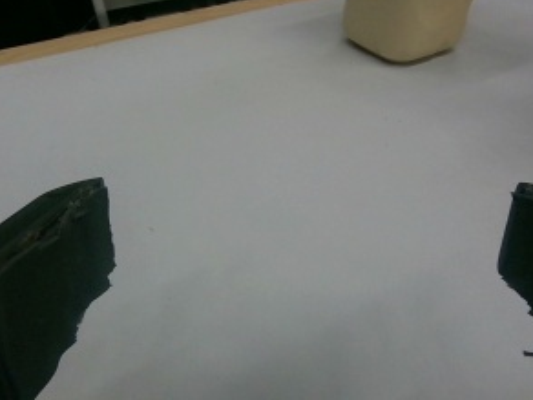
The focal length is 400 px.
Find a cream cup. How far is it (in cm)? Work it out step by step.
Location: (409, 8)
Endpoints: (344, 12), (468, 12)
Apparent span = 468 - 344 = 124 px
Physical span ~ 9.7 cm
Distance = focal length * physical span / apparent span = 400 * 9.7 / 124 = 31.3 cm
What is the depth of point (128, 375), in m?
0.14
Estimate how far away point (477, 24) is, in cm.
38.4
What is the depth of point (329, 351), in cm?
14.9
